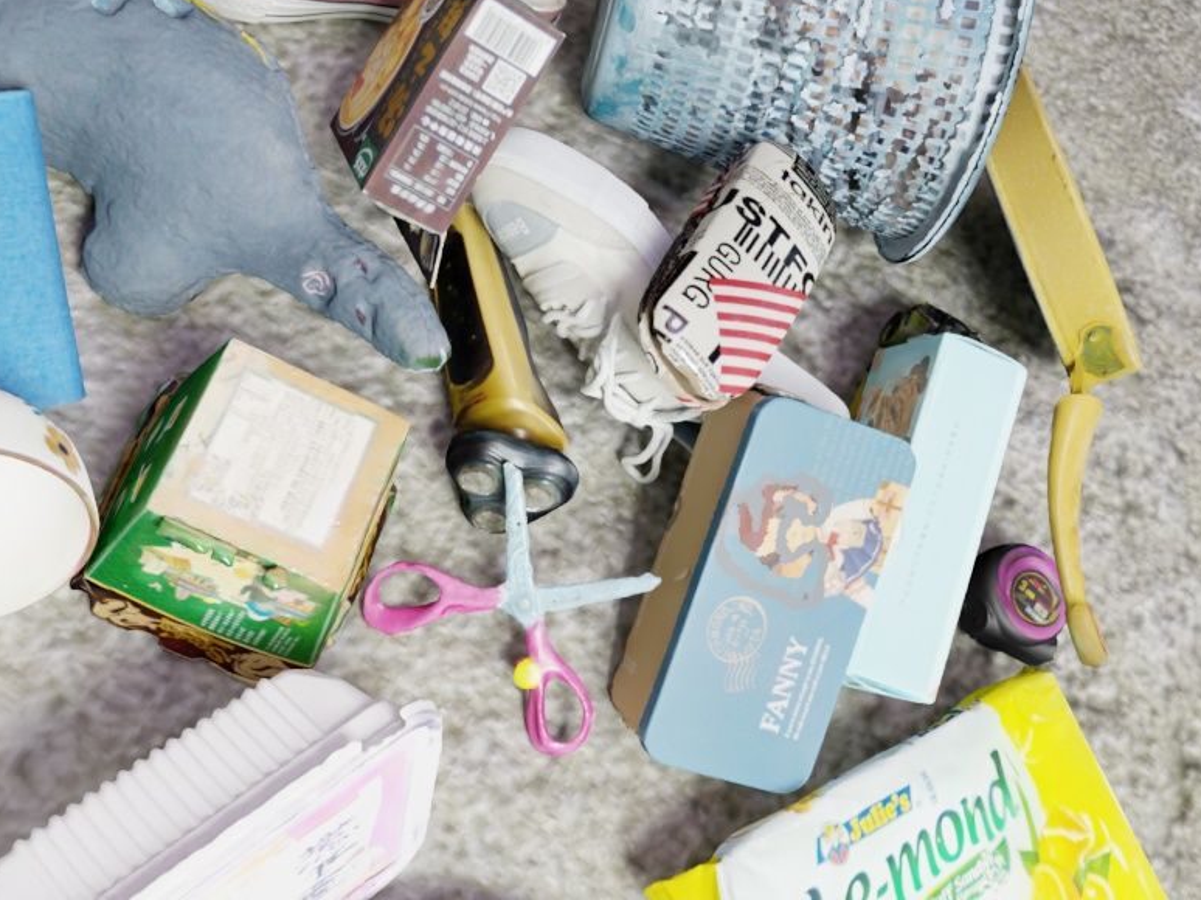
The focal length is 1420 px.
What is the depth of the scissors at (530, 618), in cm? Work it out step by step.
Edge pixels: (376, 573), (591, 731)
Actual size across the line of sight ≈ 11.8 cm
Size in the image = √((591 − 376)² + (731 − 573)²) = 267 px
Distance from the camera = focal length × actual size / size in the image = 1420 × 11.8 / 267 = 62.8 cm
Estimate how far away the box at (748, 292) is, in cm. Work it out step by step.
Edge pixels: (802, 161), (670, 393)
Actual size across the line of sight ≈ 12.3 cm
Size in the image = √((802 − 670)² + (393 − 161)²) = 267 px
Distance from the camera = focal length × actual size / size in the image = 1420 × 12.3 / 267 = 65.4 cm
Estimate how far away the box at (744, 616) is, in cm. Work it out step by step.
Edge pixels: (821, 409), (694, 774)
Actual size across the line of sight ≈ 17.5 cm
Size in the image = √((821 − 694)² + (774 − 409)²) = 386 px
Distance from the camera = focal length × actual size / size in the image = 1420 × 17.5 / 386 = 64.4 cm
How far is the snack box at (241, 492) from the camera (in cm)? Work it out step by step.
Edge pixels: (309, 373), (179, 654)
Actual size across the line of sight ≈ 12.5 cm
Size in the image = √((309 − 179)² + (654 − 373)²) = 310 px
Distance from the camera = focal length × actual size / size in the image = 1420 × 12.5 / 310 = 57.3 cm
